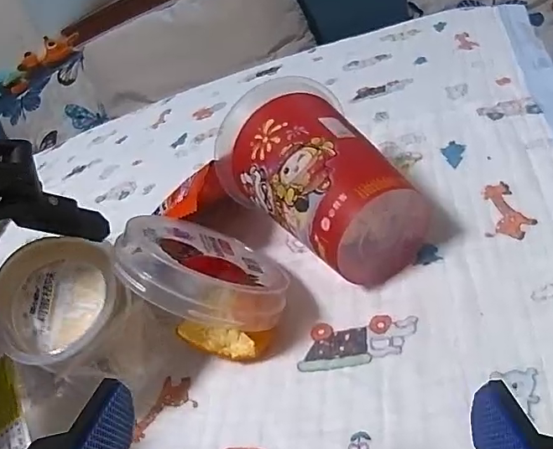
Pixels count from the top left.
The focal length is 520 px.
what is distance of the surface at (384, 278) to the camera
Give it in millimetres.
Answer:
260mm
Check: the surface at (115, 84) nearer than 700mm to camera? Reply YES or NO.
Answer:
NO
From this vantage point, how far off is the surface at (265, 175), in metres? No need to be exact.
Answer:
0.28m
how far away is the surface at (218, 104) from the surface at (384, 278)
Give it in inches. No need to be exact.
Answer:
16in
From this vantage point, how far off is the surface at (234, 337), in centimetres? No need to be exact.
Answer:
25cm
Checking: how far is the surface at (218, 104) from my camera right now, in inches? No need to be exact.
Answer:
23in
